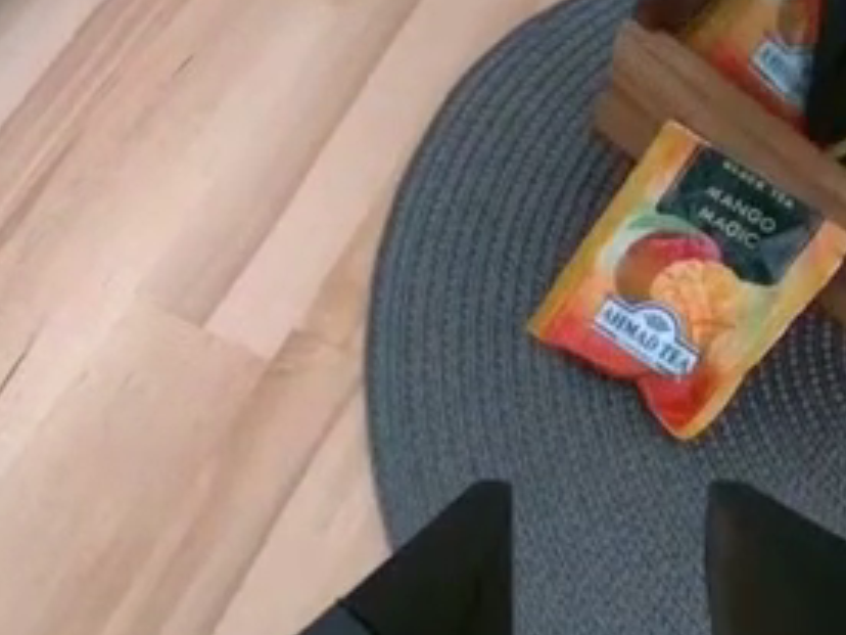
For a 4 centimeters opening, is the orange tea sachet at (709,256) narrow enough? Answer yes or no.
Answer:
no
